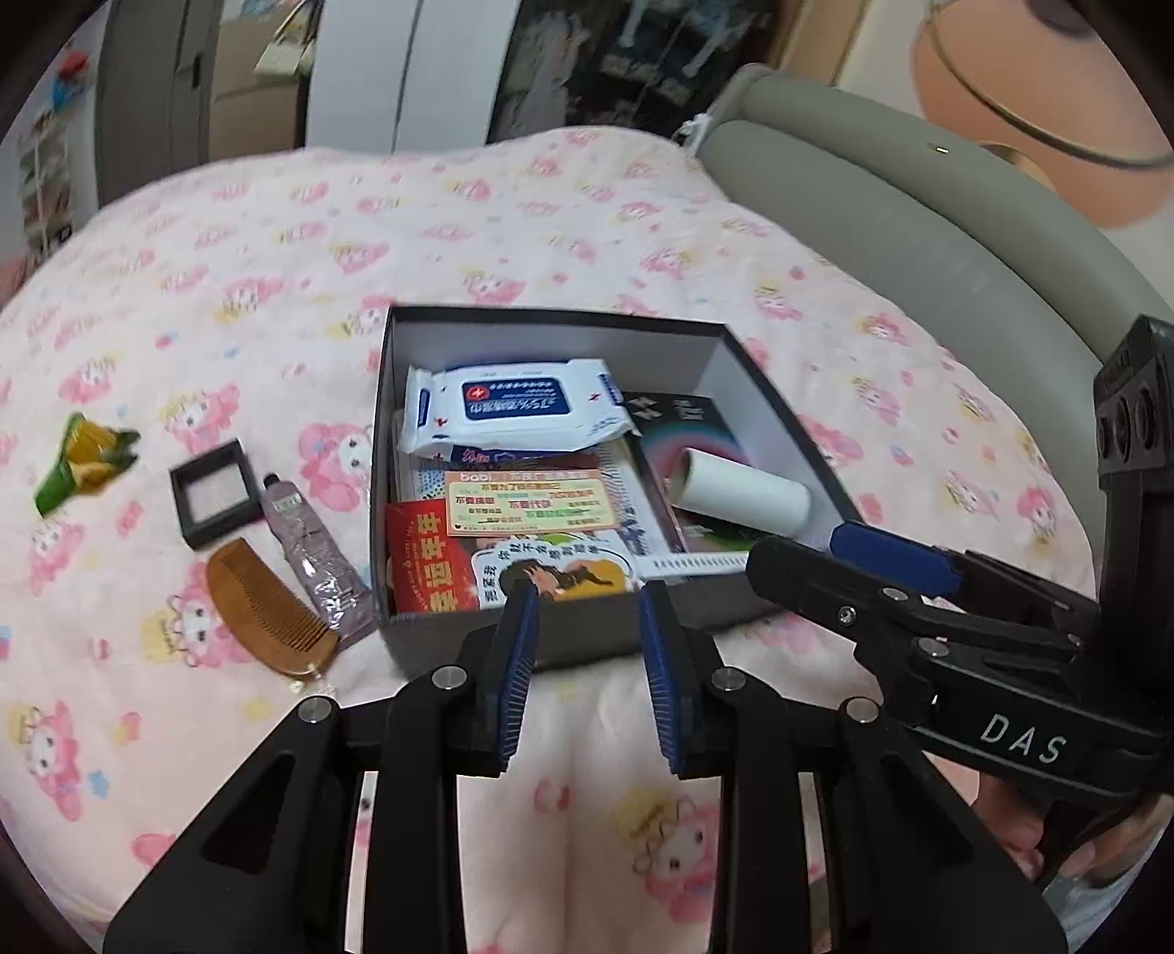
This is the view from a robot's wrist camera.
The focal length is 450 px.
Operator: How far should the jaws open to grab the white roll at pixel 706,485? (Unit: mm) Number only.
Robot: 42
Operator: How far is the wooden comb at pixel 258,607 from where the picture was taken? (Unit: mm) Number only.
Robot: 221
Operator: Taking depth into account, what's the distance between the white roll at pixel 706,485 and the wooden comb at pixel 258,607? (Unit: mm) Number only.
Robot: 307
